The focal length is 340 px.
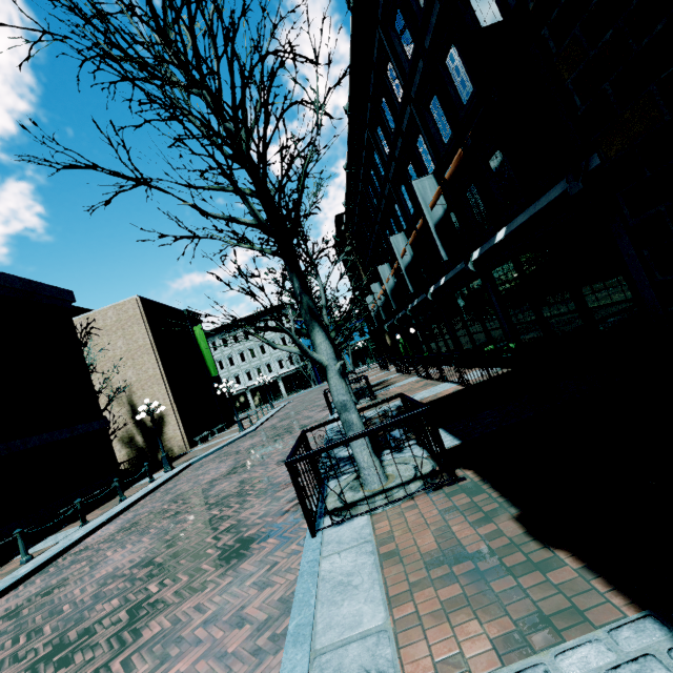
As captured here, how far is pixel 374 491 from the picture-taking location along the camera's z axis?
5016 mm

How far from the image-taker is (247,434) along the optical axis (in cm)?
2052

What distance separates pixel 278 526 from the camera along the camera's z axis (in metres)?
5.49

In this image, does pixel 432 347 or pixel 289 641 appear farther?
pixel 432 347

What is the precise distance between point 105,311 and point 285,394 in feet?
94.6

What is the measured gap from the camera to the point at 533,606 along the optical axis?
90.6 inches

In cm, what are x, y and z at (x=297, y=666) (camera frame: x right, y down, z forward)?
(-29, 244, 249)

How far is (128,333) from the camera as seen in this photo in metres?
24.3

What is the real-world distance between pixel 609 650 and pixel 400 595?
4.81ft

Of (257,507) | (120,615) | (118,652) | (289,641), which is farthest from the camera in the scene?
(257,507)

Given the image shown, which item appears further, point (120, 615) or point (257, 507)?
point (257, 507)

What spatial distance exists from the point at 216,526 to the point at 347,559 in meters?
4.11

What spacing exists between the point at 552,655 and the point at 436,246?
13.7 metres

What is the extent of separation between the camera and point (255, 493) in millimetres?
7766

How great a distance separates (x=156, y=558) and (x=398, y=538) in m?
4.95

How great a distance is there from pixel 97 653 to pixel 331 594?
3068 mm

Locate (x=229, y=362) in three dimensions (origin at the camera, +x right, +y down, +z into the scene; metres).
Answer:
(-15.97, 3.85, 50.34)

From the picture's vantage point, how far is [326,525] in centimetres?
455

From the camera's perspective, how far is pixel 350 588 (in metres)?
3.12

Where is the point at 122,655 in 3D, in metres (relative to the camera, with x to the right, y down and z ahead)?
(-2.33, 3.47, 3.66)

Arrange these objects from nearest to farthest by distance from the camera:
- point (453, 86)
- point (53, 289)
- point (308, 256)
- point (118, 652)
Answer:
1. point (118, 652)
2. point (453, 86)
3. point (308, 256)
4. point (53, 289)

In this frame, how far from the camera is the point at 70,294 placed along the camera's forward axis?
1742cm

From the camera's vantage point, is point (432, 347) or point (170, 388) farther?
point (170, 388)
